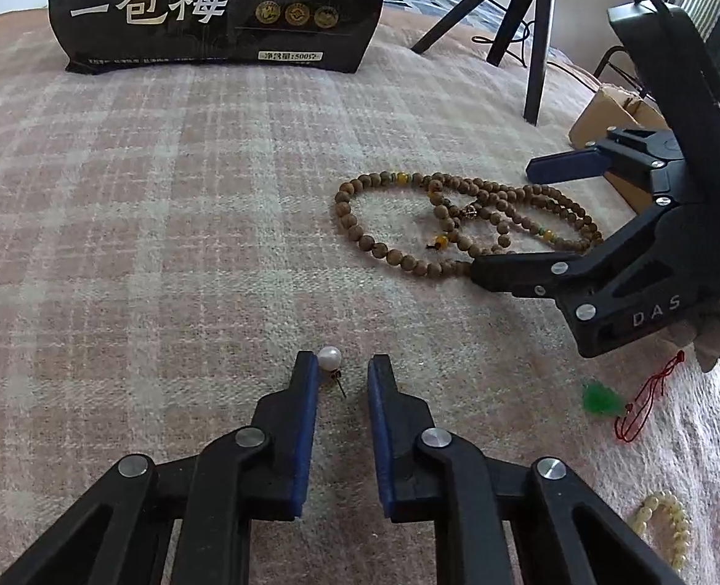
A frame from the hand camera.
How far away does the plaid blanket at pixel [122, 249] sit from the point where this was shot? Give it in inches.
5.0
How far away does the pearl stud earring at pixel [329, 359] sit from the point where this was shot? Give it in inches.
4.9
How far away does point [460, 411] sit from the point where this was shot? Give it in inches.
5.1
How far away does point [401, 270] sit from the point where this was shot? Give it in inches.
6.2
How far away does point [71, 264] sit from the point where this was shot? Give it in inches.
4.5
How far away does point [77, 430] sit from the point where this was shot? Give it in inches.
3.5
